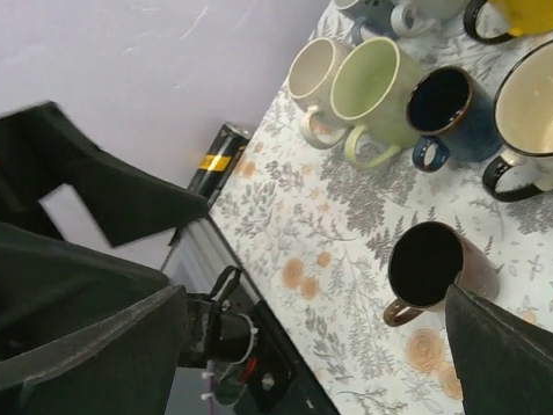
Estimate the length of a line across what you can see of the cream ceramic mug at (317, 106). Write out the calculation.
Actual size ≈ 12.6 cm
Edges: (317, 147), (319, 38)
Size in the image = sqrt((319 - 317)^2 + (147 - 38)^2) = 109 px
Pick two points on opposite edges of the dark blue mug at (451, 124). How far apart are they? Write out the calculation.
Actual size ≈ 8.3 cm
Edges: (440, 67), (459, 160)
Size in the image = sqrt((459 - 440)^2 + (160 - 67)^2) = 95 px
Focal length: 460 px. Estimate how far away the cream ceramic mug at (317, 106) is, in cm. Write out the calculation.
Depth = focal length * actual size / size in the image = 460 * 12.6 / 109 = 53.2 cm
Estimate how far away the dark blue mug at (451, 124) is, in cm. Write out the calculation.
Depth = focal length * actual size / size in the image = 460 * 8.3 / 95 = 40.2 cm
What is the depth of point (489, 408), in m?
0.109
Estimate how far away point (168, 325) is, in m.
0.132
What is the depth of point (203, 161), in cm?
76.7
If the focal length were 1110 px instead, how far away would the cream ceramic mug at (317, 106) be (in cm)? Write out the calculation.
Depth = focal length * actual size / size in the image = 1110 * 12.6 / 109 = 128.3 cm
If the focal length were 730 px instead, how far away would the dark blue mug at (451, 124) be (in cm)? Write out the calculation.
Depth = focal length * actual size / size in the image = 730 * 8.3 / 95 = 63.8 cm
